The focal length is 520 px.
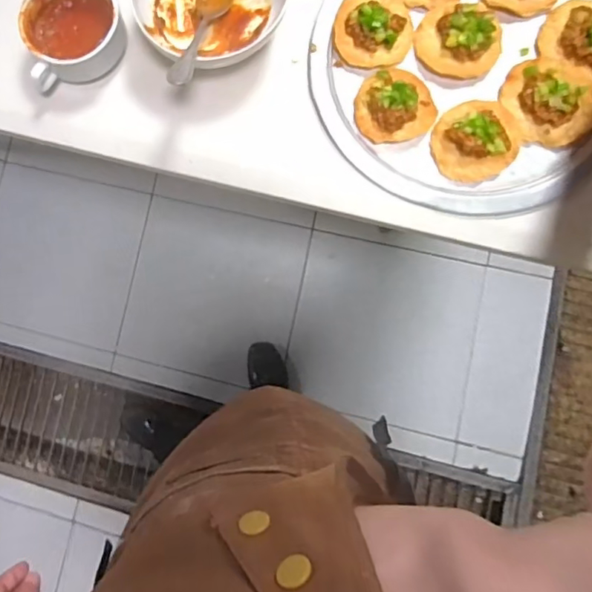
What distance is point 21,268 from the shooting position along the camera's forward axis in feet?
4.182

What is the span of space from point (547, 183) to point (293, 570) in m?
0.458

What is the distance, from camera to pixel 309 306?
4.409ft

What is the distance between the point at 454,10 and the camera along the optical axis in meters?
0.535

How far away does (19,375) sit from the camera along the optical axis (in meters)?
1.331

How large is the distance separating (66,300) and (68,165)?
1.170ft

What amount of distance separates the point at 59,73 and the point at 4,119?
0.091 meters

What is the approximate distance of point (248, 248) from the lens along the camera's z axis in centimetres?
133.2

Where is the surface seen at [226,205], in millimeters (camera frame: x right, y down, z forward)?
(-183, -237, 1309)

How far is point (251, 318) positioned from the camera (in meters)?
1.353

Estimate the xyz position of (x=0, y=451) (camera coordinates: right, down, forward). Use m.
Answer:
(-0.787, 0.409, 1.326)

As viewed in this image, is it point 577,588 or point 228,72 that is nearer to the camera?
point 577,588

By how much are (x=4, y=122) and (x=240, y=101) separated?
270 mm

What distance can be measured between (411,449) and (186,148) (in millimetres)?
1059

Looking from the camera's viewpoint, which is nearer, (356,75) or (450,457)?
(356,75)

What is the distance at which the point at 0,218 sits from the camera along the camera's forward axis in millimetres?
1271

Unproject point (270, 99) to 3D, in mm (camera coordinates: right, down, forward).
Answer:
(-30, -215, 546)

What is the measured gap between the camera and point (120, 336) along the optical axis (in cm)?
128.7

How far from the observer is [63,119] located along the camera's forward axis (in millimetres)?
524

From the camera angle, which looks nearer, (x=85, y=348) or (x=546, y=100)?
(x=546, y=100)

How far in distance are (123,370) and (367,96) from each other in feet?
3.252

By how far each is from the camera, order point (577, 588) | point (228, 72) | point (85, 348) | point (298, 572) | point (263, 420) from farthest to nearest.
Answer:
1. point (85, 348)
2. point (263, 420)
3. point (228, 72)
4. point (298, 572)
5. point (577, 588)

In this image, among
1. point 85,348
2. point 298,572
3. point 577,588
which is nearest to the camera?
point 577,588
